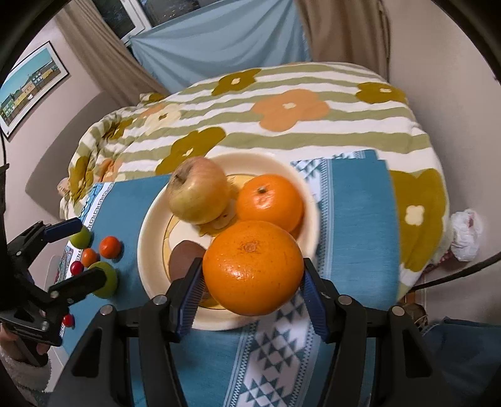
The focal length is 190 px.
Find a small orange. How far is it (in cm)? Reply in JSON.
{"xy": [268, 197], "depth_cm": 15.4}
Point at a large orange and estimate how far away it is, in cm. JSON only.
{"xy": [253, 266], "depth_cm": 8.7}
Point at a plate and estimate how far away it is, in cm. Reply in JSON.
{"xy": [162, 231], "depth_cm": 22.6}
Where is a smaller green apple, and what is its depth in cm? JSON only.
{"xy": [106, 291], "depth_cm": 19.2}
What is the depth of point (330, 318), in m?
0.06
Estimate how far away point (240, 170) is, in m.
0.23
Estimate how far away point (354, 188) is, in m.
0.18
